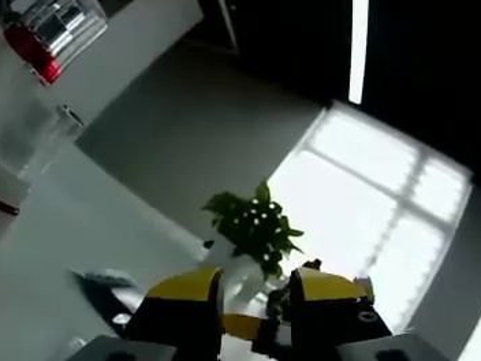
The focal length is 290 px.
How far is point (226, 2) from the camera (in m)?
2.813
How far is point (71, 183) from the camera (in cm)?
47.1
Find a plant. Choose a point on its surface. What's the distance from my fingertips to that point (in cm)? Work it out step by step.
Where the fingertips would meet: pixel (244, 250), depth: about 12.4 cm
Plant: pixel (256, 226), depth: about 98.1 cm
Forward = object depth - fingertip depth = 98.1 - 12.4 = 85.7 cm
Right of the fingertips: about 2.2 cm
Down from the fingertips: about 25.6 cm
Total distance = sqrt(forward^2 + right^2 + down^2) = sqrt(85.7^2 + 2.2^2 + 25.6^2) = 89.5 cm
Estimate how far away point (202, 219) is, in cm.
250.8
